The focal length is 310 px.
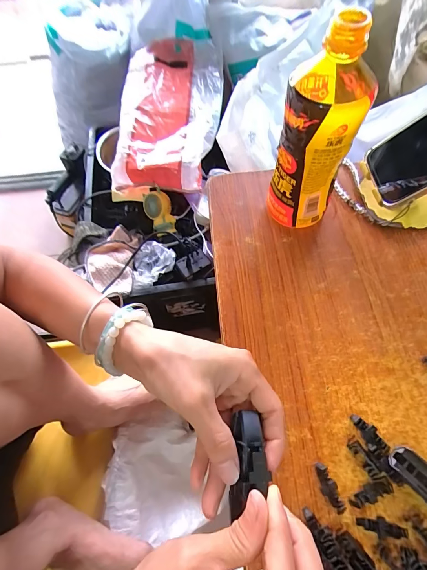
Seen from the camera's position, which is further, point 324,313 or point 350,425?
point 324,313

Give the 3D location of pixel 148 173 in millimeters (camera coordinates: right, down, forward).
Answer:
(-148, -255, 709)

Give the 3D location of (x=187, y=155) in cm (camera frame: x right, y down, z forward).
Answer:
(-5.9, -29.9, 71.4)

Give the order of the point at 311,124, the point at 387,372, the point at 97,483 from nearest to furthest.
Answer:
1. the point at 311,124
2. the point at 387,372
3. the point at 97,483

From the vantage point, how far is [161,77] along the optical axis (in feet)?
2.609

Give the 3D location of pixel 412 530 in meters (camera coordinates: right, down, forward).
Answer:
(0.150, 0.184, 0.232)

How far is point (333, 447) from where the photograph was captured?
26.2cm

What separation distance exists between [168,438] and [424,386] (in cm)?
39.7

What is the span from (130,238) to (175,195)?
16.1 centimetres

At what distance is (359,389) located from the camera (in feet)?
0.928

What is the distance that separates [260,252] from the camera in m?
0.356

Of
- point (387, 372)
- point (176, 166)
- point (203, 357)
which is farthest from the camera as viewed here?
point (176, 166)

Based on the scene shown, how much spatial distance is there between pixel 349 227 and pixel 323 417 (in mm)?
218

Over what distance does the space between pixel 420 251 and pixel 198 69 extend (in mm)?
758

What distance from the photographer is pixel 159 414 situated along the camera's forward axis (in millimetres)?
504

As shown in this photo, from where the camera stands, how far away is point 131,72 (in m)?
0.913

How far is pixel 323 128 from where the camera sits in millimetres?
251

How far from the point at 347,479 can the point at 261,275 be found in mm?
199

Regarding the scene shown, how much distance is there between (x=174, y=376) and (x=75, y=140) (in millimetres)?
1233

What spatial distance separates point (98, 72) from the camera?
974 millimetres

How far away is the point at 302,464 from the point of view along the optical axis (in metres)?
0.257

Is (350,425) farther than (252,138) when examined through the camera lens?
No

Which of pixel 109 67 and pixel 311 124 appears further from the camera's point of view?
pixel 109 67
